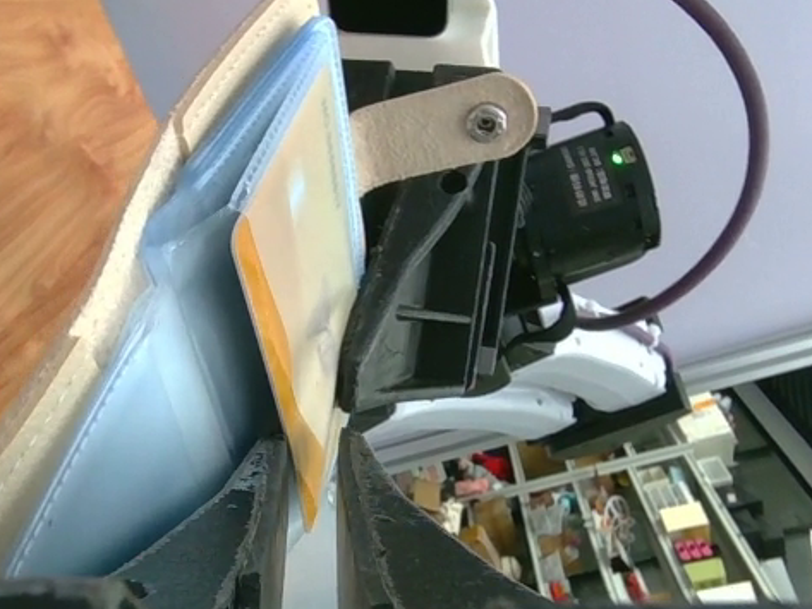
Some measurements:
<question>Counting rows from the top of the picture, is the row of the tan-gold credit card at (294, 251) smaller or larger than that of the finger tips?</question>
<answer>smaller</answer>
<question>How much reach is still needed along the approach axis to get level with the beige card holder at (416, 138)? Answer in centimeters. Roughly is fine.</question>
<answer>8 cm</answer>
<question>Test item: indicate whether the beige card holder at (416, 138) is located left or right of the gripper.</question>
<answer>right</answer>
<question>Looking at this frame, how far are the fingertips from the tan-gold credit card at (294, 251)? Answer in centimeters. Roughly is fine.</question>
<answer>4 cm</answer>
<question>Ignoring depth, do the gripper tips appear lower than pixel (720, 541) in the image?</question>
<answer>no</answer>
